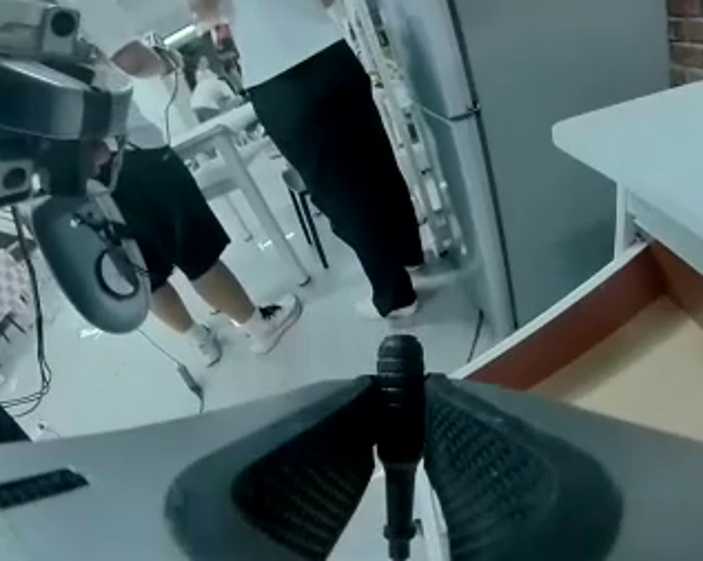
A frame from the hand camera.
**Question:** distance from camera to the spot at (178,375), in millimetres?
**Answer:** 1425 mm

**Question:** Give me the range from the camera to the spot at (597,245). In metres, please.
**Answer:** 0.716 m

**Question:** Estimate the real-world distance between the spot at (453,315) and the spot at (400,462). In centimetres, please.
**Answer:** 104.8 cm

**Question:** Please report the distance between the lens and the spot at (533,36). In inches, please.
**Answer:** 16.7 in

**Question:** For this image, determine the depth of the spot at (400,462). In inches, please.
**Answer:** 4.5 in

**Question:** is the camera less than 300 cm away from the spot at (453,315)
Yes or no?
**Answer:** yes

